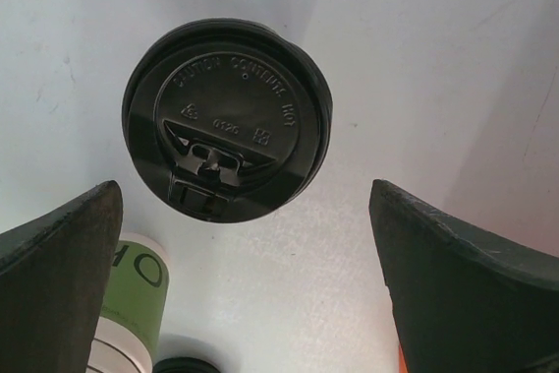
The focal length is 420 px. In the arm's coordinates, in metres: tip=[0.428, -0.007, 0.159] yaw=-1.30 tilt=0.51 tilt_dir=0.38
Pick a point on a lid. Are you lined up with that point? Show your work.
Lid: at (228, 96)
Spot straight below the gripper: (249, 156)
Error right in the image ≈ -0.008 m
Error up in the image ≈ 0.026 m
Image right, in the arm's axes = (cos(yaw), sin(yaw)) = (cos(-1.30), sin(-1.30)) = (0.267, -0.964)
Image up, in the arm's axes = (-sin(yaw), cos(yaw)) = (0.964, 0.267)
Move = error right * image right + error up * image up = -0.008 * (0.267, -0.964) + 0.026 * (0.964, 0.267) = (0.023, 0.015) m
Goal = tip + move = (0.428, -0.007) + (0.023, 0.015) = (0.451, 0.008) m
Length of the move = sqrt(0.023^2 + 0.015^2) = 0.027 m
Lined up (within 0.02 m)? 0.027 >= 0.02, so no
